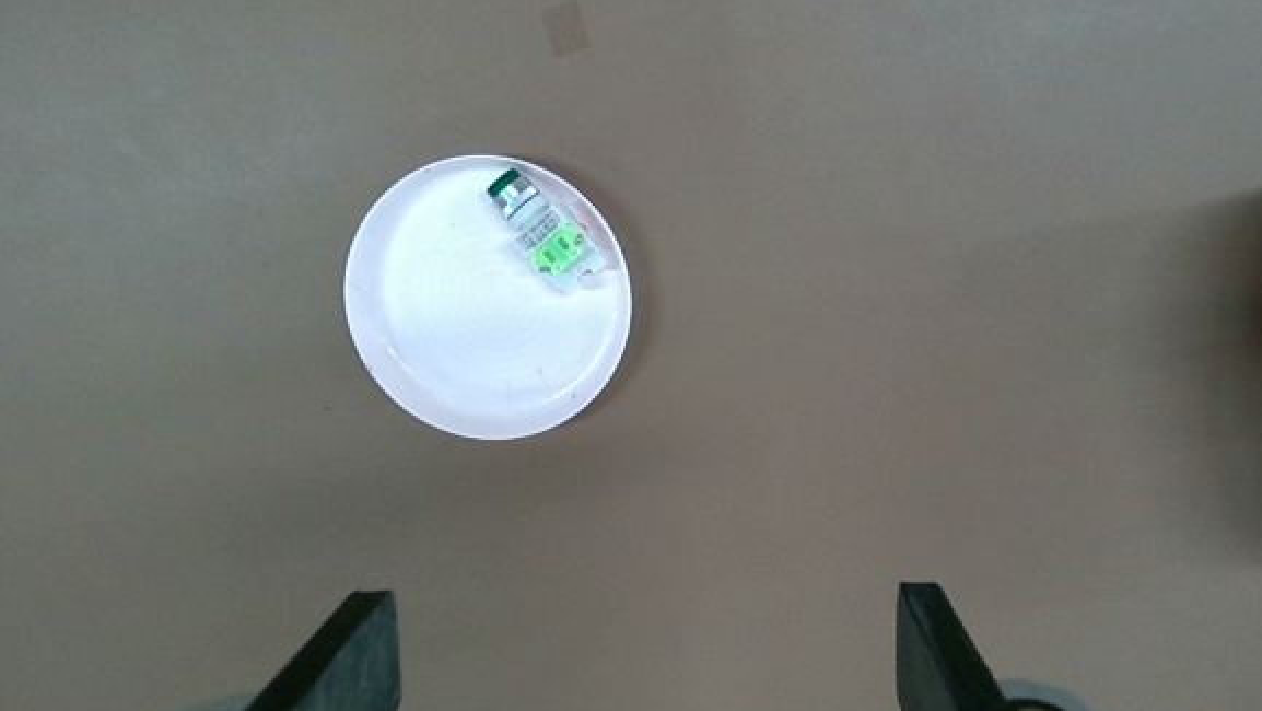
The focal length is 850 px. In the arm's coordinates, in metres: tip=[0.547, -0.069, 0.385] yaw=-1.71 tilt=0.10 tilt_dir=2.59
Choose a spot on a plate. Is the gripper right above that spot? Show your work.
Plate: at (488, 353)
Spot straight below the gripper: (714, 274)
Offset right in the picture ≈ -0.150 m
Offset up in the picture ≈ -0.049 m
Picture right, in the arm's axes = (cos(yaw), sin(yaw)) = (cos(-1.71), sin(-1.71)) = (-0.139, -0.990)
Picture up, in the arm's axes = (-sin(yaw), cos(yaw)) = (0.990, -0.139)
Move = offset right * picture right + offset up * picture up = -0.150 * (-0.139, -0.990) + (-0.049) * (0.990, -0.139) = (-0.028, 0.155) m
Target = tip + move = (0.547, -0.069) + (-0.028, 0.155) = (0.519, 0.086) m
Distance to move = sqrt((-0.028)^2 + 0.155^2) = 0.158 m
Lined up (within 0.02 m)? 0.158 >= 0.02, so no
